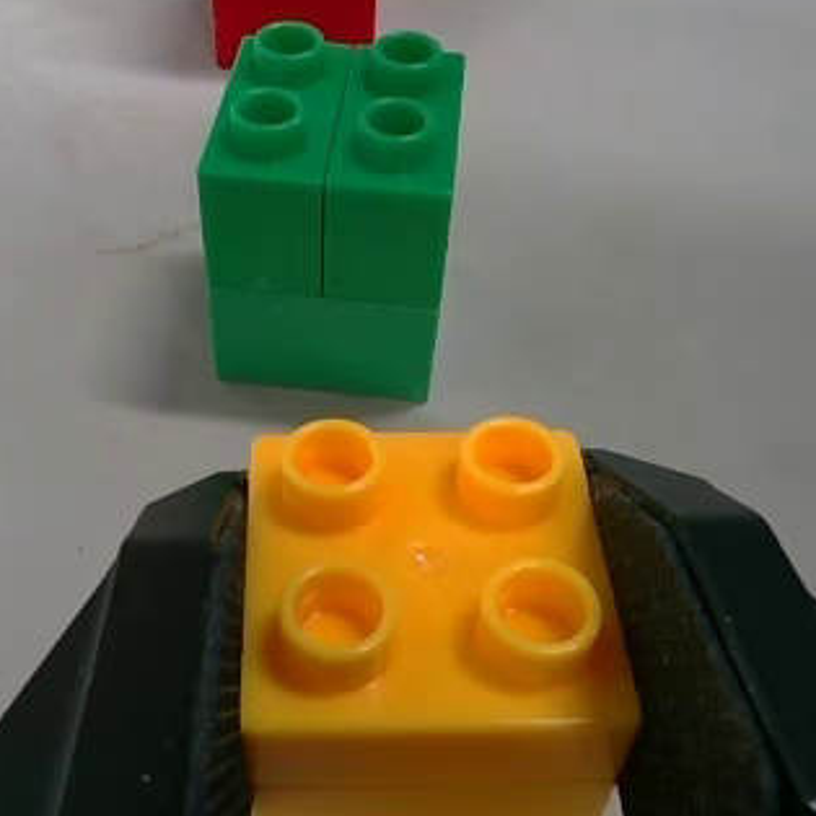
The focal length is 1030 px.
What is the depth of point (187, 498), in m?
0.091
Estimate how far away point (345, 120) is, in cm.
13.0
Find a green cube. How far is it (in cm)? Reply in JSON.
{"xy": [262, 164], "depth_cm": 12.5}
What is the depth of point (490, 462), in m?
0.095
